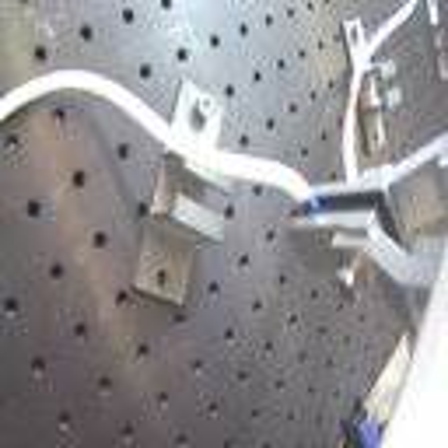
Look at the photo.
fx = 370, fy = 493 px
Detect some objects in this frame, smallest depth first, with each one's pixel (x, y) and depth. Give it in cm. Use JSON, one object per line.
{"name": "metal bracket", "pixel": [176, 222], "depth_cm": 16.8}
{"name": "metal bracket", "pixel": [376, 99], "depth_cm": 29.7}

